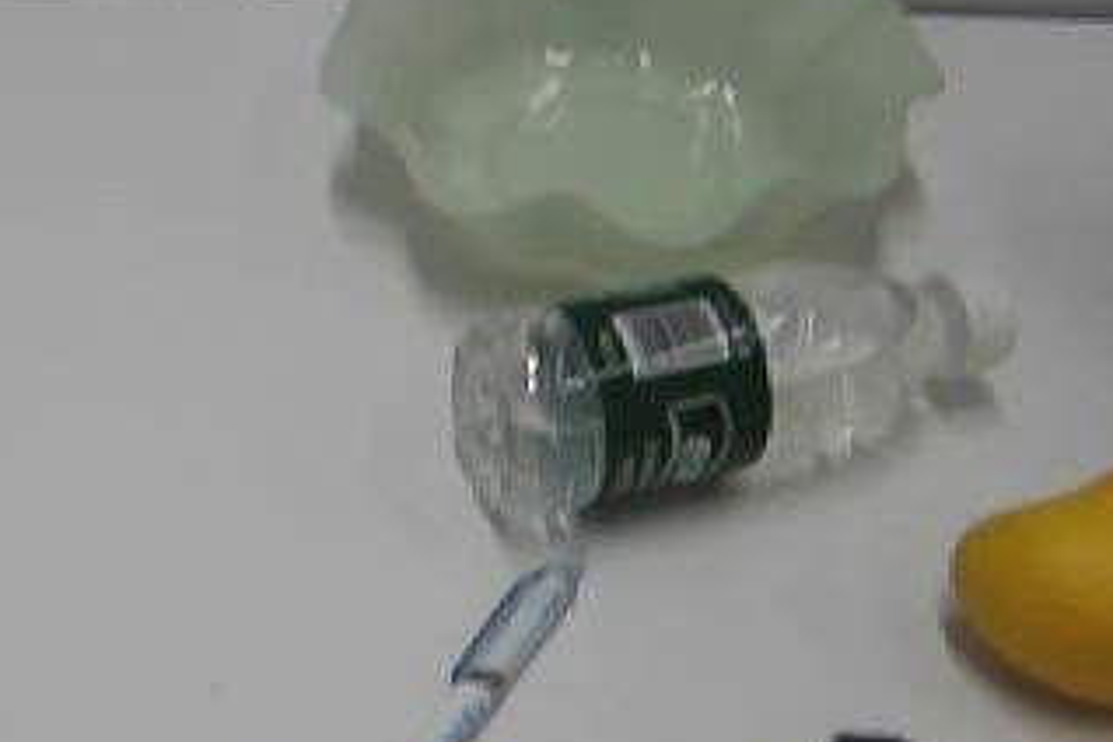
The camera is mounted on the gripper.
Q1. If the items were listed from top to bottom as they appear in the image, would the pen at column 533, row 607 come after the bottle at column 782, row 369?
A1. yes

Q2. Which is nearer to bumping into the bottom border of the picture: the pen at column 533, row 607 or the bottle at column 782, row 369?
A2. the pen

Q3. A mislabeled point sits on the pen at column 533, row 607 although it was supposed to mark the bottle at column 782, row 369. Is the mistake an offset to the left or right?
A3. left

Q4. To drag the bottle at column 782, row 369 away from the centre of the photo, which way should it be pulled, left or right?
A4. right

